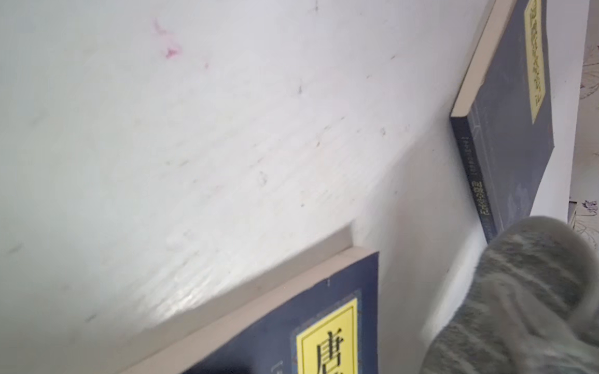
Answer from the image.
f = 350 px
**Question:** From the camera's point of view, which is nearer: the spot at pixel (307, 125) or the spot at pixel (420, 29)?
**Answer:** The spot at pixel (307, 125) is closest.

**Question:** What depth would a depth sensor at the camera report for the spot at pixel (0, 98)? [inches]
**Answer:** Estimated at 2.1 inches.

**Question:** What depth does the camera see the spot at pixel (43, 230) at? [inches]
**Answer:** Estimated at 2.4 inches.

